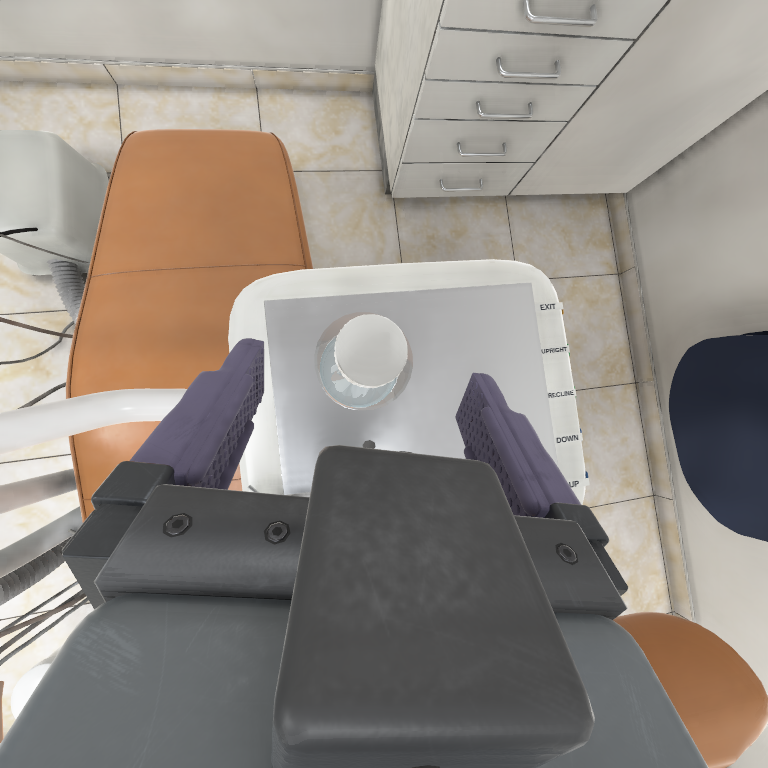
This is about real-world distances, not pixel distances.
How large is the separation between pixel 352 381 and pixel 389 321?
0.042 metres

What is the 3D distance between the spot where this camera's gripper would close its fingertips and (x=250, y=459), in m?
0.201

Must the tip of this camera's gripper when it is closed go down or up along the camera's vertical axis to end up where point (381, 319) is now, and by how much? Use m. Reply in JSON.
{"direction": "up", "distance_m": 0.037}

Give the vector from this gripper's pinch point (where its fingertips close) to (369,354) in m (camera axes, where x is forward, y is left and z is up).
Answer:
(0.037, 0.001, 0.016)

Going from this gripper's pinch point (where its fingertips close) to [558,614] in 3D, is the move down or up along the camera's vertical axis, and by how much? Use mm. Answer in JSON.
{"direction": "down", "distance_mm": 44}

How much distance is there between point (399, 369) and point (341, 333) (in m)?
0.040

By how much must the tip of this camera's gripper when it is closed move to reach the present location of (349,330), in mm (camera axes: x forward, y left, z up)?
(36, 13, 30)

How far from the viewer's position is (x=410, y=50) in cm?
81.0

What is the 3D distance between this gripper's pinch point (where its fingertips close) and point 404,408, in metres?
0.175

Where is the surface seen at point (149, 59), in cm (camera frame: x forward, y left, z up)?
(108.7, 76.7, 106.1)

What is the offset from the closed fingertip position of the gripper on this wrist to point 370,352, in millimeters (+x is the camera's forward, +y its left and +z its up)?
(37, 0, 17)

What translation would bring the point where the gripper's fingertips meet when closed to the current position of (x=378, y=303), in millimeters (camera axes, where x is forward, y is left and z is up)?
(175, -2, 80)

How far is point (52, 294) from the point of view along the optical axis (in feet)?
3.511

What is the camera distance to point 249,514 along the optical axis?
0.065m

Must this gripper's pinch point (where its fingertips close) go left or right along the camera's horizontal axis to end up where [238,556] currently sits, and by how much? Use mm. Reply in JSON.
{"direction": "left", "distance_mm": 18}

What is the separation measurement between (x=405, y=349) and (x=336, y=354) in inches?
1.61

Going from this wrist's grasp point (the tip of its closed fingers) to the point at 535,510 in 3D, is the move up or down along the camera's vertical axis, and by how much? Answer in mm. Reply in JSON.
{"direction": "down", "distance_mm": 38}

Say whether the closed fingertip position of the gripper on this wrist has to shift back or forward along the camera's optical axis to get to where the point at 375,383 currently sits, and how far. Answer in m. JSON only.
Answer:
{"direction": "forward", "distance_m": 0.036}

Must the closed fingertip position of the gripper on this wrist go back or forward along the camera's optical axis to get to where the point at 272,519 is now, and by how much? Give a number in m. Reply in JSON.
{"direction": "back", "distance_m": 0.093}

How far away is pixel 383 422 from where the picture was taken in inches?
12.81
